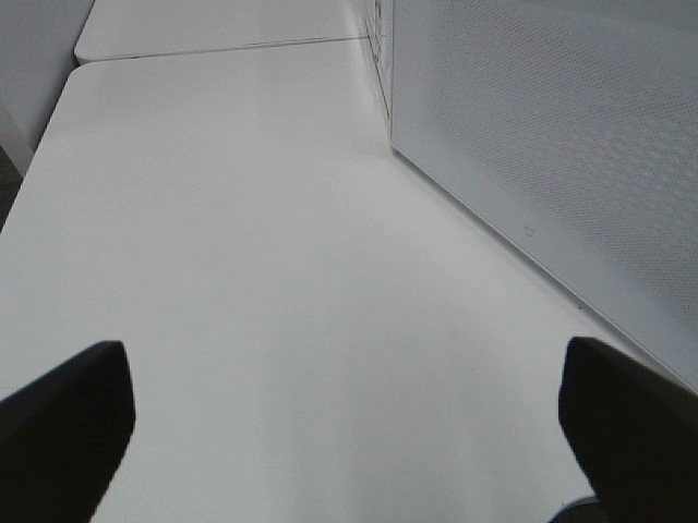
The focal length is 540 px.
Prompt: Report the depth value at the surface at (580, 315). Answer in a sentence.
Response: The range from the camera to the surface at (580, 315) is 42.2 centimetres.

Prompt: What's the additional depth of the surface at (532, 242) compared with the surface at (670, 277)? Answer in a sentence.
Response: Subtracting the depth of the surface at (670, 277) from that of the surface at (532, 242) gives 10.4 centimetres.

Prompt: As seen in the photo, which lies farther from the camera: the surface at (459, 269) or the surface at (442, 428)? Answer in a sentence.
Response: Of the surface at (459, 269) and the surface at (442, 428), the more remote from the camera is the surface at (459, 269).

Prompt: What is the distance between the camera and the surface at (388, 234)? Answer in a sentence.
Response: The depth at the surface at (388, 234) is 49.0 centimetres.

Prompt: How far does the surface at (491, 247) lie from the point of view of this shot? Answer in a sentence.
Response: The distance between the lens and the surface at (491, 247) is 47.3 centimetres.

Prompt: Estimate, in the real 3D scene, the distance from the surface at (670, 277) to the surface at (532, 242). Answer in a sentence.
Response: distance from the surface at (670, 277) to the surface at (532, 242) is roughly 11.9 centimetres

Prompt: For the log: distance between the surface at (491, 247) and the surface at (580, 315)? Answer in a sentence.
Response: The distance of the surface at (491, 247) from the surface at (580, 315) is about 9.1 centimetres.

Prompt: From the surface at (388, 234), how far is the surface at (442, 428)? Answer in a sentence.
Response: The vector from the surface at (388, 234) to the surface at (442, 428) has a length of 18.3 centimetres.

